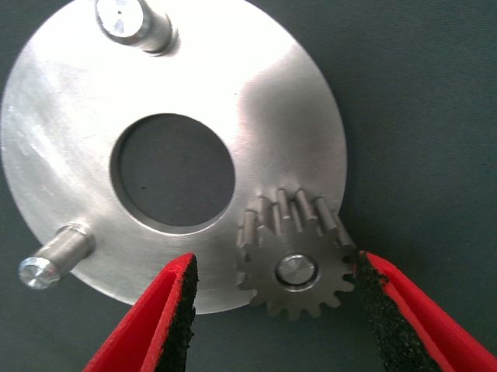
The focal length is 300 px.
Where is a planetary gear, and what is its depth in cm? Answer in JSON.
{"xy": [293, 262], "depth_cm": 9.8}
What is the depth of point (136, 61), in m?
0.103
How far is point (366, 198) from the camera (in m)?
0.126
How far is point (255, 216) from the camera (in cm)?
11.0
